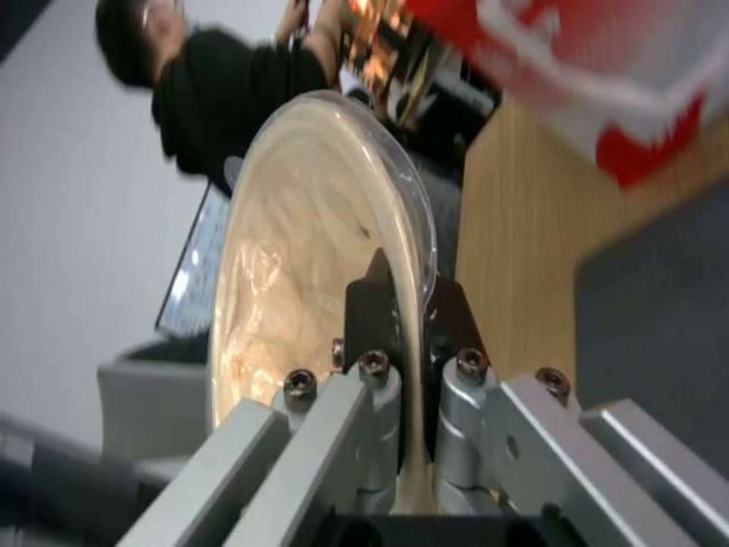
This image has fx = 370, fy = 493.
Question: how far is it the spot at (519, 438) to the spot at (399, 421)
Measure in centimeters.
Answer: 3.3

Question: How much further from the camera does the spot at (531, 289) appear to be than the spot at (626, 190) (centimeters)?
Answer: 10.6

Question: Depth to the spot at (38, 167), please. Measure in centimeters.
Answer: 246.4

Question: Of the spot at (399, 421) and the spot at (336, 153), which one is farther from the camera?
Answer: spot at (336, 153)

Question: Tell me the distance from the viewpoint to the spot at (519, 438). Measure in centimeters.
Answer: 7.9

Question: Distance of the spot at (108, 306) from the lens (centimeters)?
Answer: 232.0

